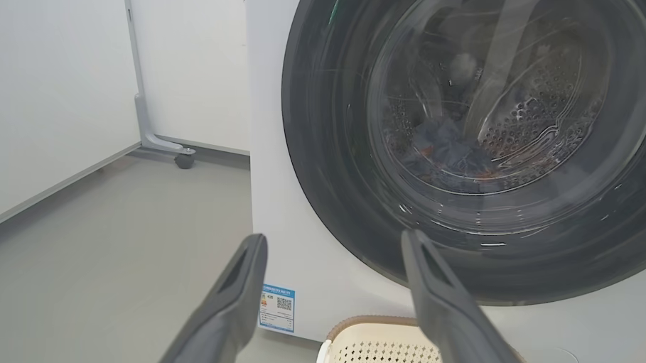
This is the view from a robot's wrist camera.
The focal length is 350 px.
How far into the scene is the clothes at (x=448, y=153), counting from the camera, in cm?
around 45.6 cm
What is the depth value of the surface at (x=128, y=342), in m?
around 0.608 m
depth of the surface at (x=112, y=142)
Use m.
around 0.979 m
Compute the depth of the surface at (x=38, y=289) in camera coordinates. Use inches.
around 26.7 in
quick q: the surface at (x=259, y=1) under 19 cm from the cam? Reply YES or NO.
NO
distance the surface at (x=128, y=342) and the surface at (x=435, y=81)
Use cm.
around 64.5 cm
